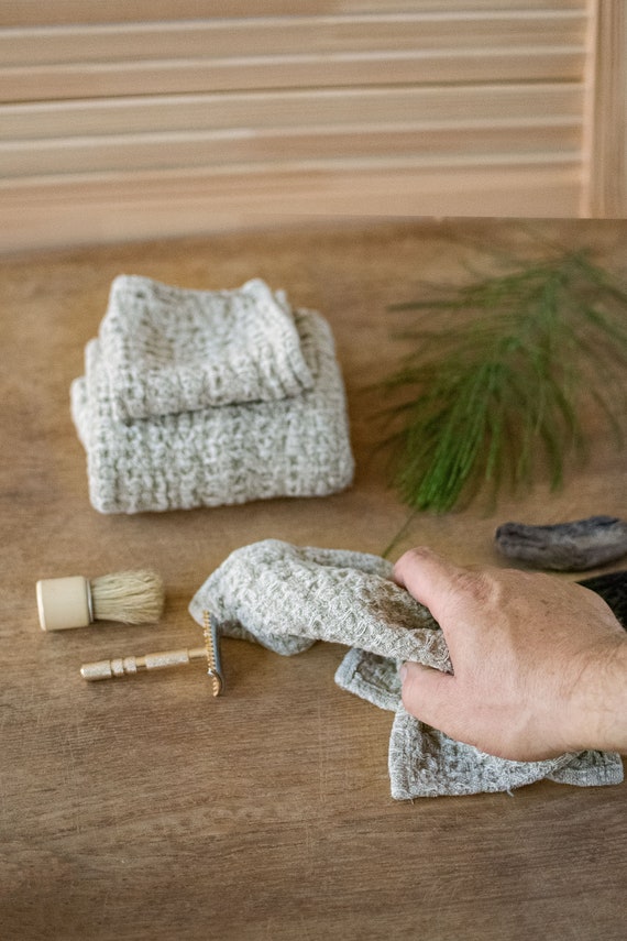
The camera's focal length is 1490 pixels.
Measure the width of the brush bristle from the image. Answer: 36 millimeters
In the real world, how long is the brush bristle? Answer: 51 millimeters
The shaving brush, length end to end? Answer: 88 millimeters
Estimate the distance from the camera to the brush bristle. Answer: 1045 millimeters
